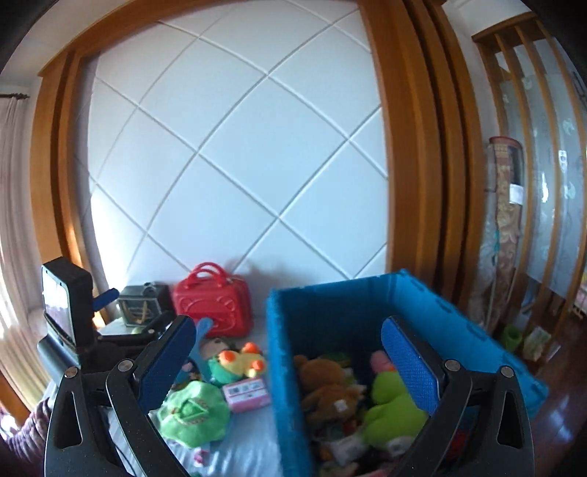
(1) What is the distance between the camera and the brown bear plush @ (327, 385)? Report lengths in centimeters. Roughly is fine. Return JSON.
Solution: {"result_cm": 43}
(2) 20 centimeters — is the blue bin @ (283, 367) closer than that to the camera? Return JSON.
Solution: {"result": false}
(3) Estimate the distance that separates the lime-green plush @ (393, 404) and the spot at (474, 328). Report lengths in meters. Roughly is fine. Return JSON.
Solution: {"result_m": 0.22}
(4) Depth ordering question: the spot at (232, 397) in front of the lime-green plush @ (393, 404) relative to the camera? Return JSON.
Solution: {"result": false}
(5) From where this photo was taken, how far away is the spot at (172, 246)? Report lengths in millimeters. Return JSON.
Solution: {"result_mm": 899}
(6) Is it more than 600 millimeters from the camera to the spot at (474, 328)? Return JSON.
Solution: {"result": false}
